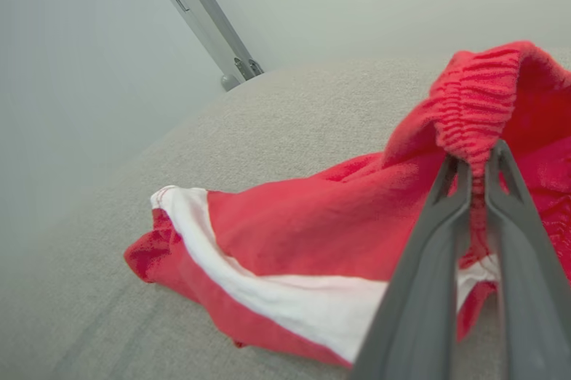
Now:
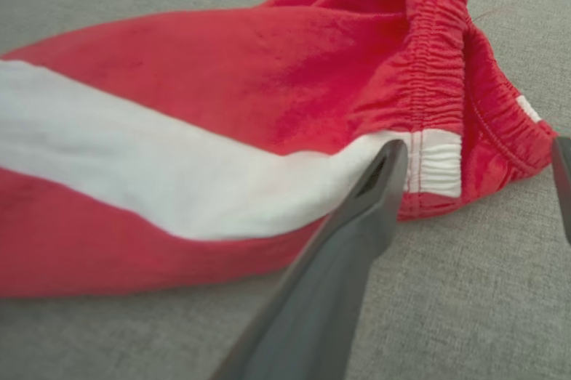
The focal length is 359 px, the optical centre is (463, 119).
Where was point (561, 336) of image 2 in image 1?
out of view
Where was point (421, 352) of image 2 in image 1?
out of view
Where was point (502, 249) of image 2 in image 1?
out of view
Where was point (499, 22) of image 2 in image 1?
out of view
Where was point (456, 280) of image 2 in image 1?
out of view
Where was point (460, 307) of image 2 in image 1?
out of view
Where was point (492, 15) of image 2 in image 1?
out of view
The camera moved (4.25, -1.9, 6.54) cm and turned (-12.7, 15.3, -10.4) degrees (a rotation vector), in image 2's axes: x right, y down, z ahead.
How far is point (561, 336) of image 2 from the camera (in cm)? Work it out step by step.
In image 1: out of view, so can't triangulate
Estimated depth ≈ 12.2 cm
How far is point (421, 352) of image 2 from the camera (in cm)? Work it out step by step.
In image 1: out of view, so can't triangulate
Estimated depth ≈ 11.6 cm
